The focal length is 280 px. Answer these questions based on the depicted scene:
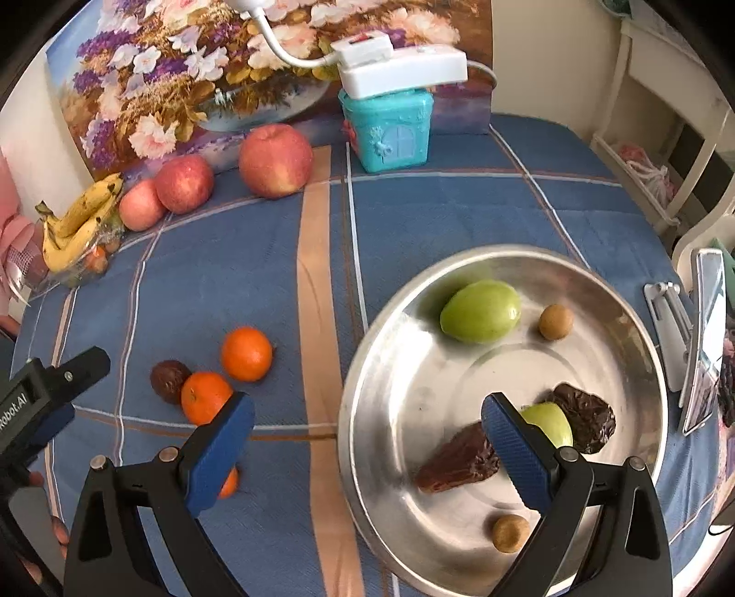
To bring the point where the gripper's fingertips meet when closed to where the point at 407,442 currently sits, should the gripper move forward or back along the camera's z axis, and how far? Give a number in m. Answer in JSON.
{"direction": "forward", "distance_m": 0.024}

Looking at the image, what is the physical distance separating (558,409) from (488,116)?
0.33 meters

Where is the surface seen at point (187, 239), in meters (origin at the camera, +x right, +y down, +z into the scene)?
(-0.187, -0.079, 0.244)

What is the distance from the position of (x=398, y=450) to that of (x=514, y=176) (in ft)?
0.92

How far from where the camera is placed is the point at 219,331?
0.19 meters

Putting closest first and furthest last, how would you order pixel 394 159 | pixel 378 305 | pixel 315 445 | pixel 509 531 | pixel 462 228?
pixel 509 531 → pixel 315 445 → pixel 378 305 → pixel 462 228 → pixel 394 159

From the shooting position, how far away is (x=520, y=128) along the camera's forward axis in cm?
29.2

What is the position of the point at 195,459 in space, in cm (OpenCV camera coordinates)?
(-4.8, 4.1, 6.2)

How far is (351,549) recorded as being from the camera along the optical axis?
0.13m

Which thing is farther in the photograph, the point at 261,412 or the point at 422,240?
the point at 422,240

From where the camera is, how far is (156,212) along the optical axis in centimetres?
26.2

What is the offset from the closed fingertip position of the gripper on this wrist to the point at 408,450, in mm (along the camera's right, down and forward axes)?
(24, 43, 22)

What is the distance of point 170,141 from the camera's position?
0.24m

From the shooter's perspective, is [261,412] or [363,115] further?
[363,115]

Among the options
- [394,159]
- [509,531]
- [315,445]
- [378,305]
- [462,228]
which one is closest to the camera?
[509,531]

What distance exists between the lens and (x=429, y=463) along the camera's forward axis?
5.40 inches

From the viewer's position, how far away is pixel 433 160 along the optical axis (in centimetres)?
25.9

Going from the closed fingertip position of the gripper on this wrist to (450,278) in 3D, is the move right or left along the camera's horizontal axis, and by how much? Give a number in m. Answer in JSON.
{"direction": "right", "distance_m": 0.051}

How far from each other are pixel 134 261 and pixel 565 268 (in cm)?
42.7

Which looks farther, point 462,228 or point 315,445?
point 462,228

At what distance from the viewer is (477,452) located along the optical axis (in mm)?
120

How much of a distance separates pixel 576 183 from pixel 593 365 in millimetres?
226

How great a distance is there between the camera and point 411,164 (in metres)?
0.26

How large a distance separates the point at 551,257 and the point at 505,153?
0.18 meters

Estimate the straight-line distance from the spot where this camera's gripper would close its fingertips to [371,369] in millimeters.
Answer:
21

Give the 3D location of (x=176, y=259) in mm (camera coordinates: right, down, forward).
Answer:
(-192, -56, 234)

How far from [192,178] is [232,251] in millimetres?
118
